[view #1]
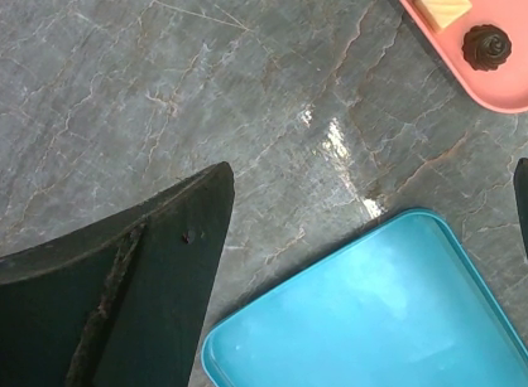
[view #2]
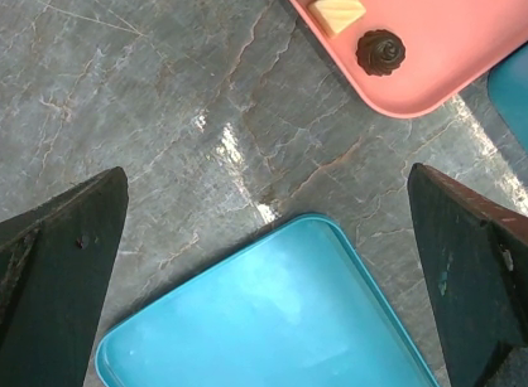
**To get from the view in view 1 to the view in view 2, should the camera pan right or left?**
right

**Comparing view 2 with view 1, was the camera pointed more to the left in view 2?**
no

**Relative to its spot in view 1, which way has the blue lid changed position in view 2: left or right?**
left

